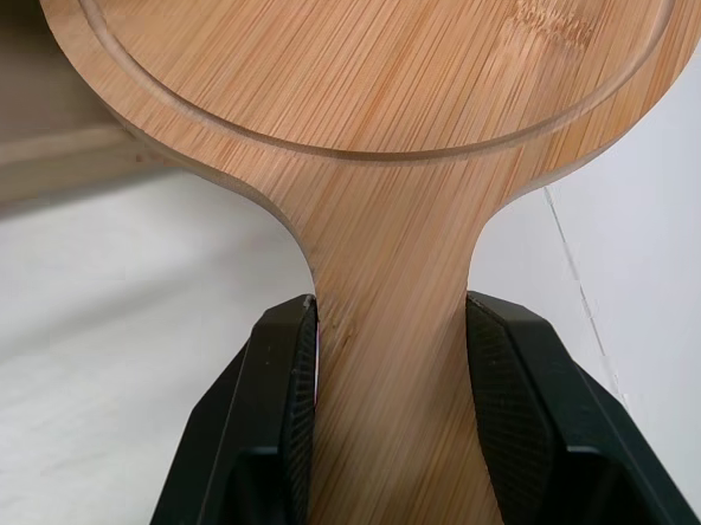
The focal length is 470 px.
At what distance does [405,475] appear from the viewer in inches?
3.34

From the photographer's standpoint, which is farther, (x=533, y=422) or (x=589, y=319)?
(x=589, y=319)

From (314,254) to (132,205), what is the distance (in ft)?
0.318

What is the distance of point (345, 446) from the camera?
0.086m

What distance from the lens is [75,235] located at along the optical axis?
0.514ft

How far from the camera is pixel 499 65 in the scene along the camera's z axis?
0.117 metres

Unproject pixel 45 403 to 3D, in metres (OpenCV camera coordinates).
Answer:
(-0.100, 0.046, 0.150)

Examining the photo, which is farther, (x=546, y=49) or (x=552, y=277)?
(x=552, y=277)

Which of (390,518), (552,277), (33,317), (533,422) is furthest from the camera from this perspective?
(552,277)

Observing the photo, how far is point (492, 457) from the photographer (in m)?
0.078

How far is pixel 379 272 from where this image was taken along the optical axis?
97mm

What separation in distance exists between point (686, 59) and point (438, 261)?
0.300 feet

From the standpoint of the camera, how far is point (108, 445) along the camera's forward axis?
0.157 m

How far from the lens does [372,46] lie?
0.387 ft

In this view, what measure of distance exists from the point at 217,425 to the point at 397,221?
0.188 feet

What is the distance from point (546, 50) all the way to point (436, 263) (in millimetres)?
67

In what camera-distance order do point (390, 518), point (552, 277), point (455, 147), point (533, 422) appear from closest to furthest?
1. point (533, 422)
2. point (390, 518)
3. point (455, 147)
4. point (552, 277)

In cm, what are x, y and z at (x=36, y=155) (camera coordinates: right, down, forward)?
(-8.9, -3.0, 13.0)

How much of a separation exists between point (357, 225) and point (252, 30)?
2.39 inches

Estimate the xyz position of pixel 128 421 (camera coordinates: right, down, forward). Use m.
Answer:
(-0.077, 0.055, 0.161)

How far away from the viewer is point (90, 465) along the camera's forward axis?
15.4 centimetres

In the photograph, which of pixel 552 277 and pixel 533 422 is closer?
pixel 533 422

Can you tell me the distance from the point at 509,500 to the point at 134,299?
5.53 inches
